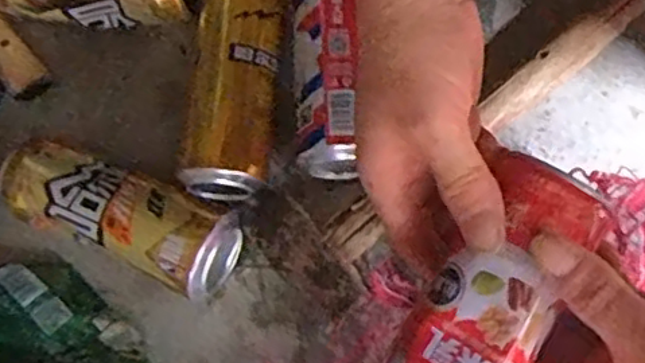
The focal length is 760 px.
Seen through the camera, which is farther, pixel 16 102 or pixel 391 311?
pixel 16 102

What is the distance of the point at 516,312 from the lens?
293 millimetres

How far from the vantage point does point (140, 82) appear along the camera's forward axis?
606 mm

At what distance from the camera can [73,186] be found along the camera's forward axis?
52.1 cm

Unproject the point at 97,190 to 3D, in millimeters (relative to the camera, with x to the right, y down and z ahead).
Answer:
(-150, 5, 518)

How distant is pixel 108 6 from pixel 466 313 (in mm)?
402

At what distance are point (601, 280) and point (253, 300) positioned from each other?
1.050 ft

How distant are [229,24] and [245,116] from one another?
67mm

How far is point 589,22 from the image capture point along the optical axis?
21.19 inches

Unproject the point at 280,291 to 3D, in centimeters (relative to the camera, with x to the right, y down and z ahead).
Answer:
(-2.9, 7.7, 55.1)

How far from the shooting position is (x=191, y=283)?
1.663 ft

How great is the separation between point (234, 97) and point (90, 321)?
0.184m

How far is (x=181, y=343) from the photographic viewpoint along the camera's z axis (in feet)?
1.813

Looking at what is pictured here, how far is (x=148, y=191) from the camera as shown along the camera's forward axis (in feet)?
1.691

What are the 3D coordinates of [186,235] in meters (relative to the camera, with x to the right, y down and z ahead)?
(-0.087, 0.034, 0.501)

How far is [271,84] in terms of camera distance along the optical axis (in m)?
0.538

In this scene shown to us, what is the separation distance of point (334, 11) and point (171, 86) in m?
0.159

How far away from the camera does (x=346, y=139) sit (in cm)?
50.3

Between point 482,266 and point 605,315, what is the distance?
0.049m
